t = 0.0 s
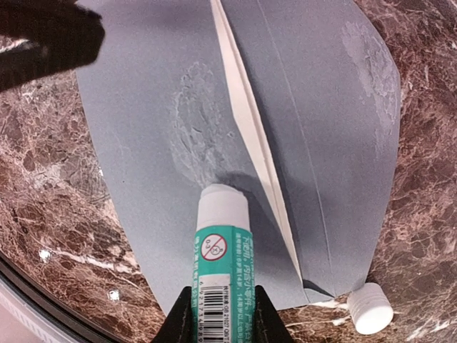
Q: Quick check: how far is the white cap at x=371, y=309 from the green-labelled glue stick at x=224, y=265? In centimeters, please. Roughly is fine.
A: About 9 cm.
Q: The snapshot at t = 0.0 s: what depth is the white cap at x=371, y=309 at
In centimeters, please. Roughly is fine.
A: About 10 cm.
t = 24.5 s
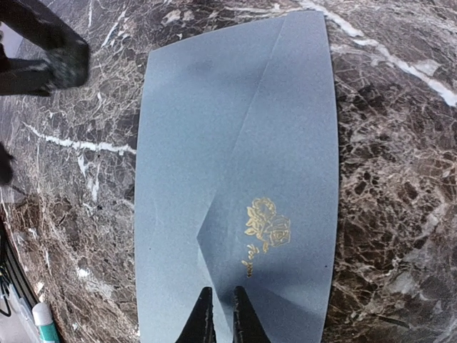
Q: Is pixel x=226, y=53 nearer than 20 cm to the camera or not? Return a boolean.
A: True
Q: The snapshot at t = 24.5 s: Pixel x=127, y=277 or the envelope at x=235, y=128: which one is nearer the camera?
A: The envelope at x=235, y=128.
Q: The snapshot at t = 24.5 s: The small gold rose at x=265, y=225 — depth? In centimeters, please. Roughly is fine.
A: About 10 cm.
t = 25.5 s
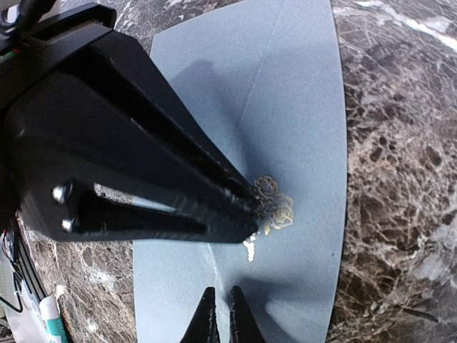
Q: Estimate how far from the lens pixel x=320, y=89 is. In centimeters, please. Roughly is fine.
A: About 9 cm.
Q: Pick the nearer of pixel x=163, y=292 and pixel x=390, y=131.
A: Pixel x=390, y=131.
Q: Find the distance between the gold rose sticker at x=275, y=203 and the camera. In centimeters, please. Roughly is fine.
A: About 9 cm.
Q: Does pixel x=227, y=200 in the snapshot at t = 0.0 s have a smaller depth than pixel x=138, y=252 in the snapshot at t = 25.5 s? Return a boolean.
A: True
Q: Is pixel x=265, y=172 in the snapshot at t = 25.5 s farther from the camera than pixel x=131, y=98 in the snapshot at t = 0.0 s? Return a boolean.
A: False
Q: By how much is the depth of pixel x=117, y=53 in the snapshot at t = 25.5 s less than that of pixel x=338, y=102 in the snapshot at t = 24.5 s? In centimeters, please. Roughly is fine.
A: 3 cm.
